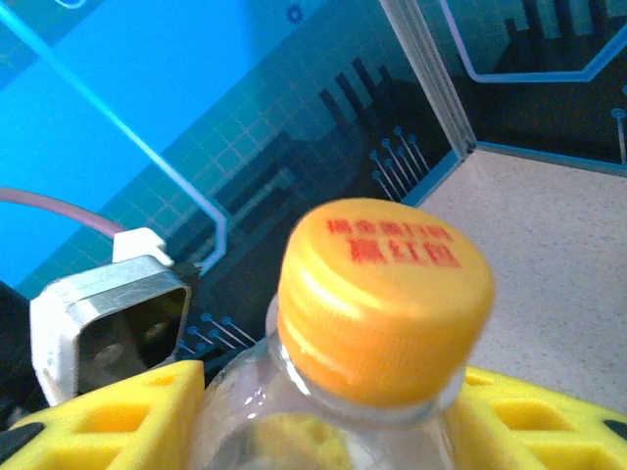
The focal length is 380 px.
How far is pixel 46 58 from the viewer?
20.23 inches

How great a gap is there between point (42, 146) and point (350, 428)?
0.645m

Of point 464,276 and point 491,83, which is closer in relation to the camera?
point 464,276

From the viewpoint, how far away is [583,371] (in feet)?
1.435

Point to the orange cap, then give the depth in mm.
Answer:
(387,294), 55 mm

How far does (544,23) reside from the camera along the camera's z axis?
53.0 cm

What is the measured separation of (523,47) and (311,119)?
1.172 feet

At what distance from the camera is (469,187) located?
745 mm

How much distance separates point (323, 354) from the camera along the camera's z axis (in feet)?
0.190

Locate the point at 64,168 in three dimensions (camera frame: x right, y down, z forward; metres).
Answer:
(-0.373, -0.104, 0.565)

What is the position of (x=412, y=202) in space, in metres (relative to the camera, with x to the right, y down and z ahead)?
(0.211, -0.079, 0.826)

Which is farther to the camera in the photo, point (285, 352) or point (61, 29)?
point (61, 29)

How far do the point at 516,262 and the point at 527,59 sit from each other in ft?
1.043

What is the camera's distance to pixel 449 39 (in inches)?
27.04

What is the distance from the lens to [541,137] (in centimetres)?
68.6

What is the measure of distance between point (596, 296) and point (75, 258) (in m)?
0.756

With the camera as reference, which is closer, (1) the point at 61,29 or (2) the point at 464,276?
(2) the point at 464,276

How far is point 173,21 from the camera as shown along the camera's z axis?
0.561 m
